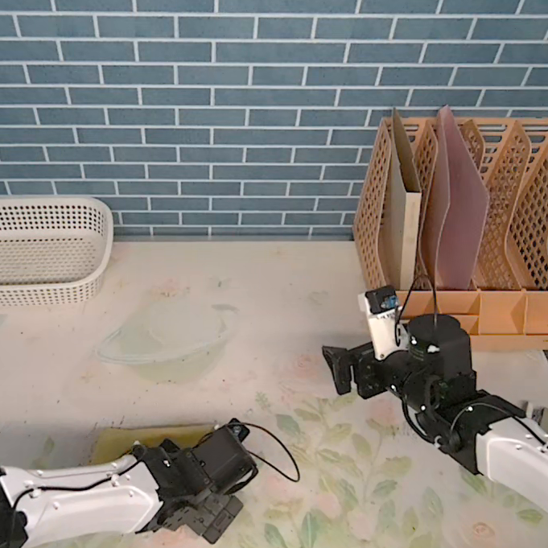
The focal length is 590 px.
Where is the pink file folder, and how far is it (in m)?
(456, 198), 0.937 m
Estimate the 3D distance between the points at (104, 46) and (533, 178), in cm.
83.3
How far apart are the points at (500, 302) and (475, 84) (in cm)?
37.8
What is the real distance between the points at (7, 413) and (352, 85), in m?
0.80
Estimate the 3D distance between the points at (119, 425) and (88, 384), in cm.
9.3
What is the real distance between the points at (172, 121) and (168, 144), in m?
0.05
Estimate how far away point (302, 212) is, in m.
1.23
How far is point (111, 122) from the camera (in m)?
1.06
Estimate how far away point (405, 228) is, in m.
0.93
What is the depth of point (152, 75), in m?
0.99
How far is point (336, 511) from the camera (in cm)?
88.1
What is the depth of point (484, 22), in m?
0.93
